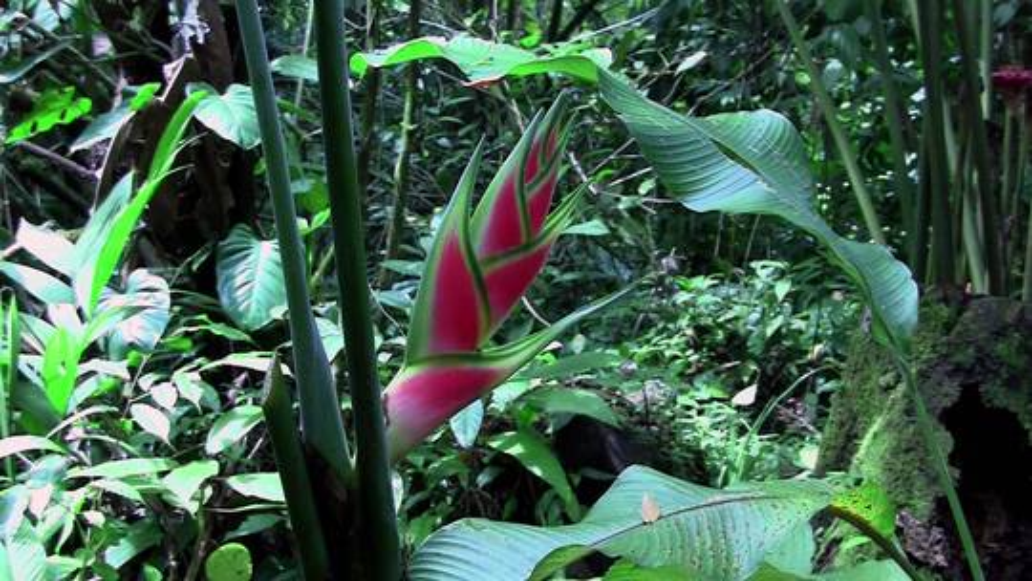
Input: How long is the pink heliconia flower, as best you can tell?
A. 1.8 ft
B. 1.0 ft
Output: B. 1.0 ft
Input: Is the pink heliconia flower's width under 0.6 ft?
A. No
B. Yes
Output: B. Yes
Input: Camera distance of the pink heliconia flower?
A. 3.9 ft
B. 6.1 ft
Output: A. 3.9 ft
